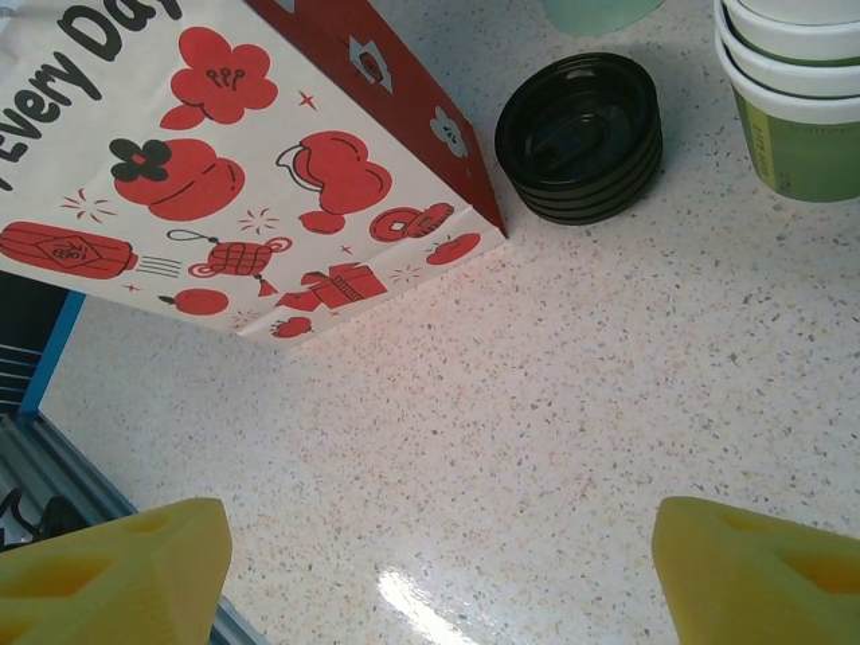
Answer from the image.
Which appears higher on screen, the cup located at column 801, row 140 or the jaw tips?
The cup located at column 801, row 140

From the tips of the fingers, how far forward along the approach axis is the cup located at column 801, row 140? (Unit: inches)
6.0

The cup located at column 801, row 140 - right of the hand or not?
Yes

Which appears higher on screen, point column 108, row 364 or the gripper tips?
Point column 108, row 364

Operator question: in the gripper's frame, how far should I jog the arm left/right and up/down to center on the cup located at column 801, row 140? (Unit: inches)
5.7 to the right and 1.9 up

